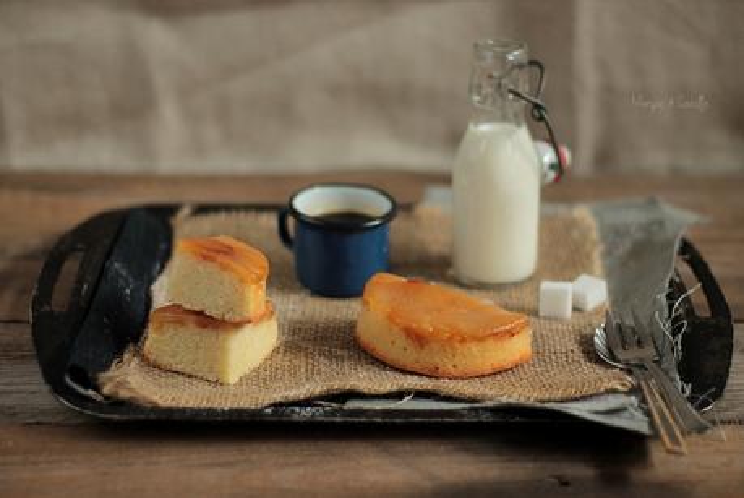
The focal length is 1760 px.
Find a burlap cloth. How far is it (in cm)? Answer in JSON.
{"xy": [333, 320], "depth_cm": 123.8}
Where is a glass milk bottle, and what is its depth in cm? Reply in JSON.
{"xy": [495, 174], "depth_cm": 128.0}
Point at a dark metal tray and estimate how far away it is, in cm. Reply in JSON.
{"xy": [119, 312], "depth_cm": 122.3}
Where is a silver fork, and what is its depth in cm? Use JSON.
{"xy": [645, 386], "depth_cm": 111.7}
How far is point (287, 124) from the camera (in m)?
1.669
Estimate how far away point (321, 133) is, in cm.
167.3
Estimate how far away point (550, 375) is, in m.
1.154
